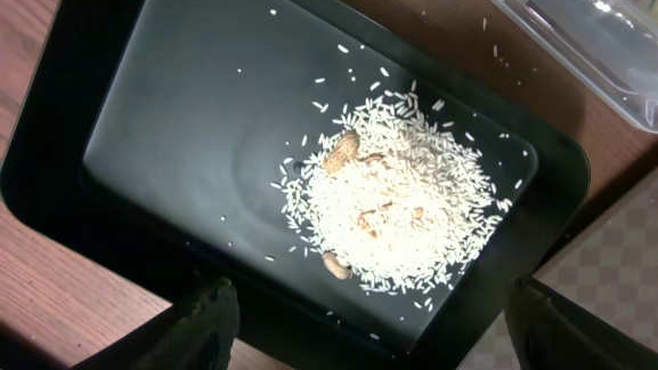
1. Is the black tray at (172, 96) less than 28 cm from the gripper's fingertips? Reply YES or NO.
YES
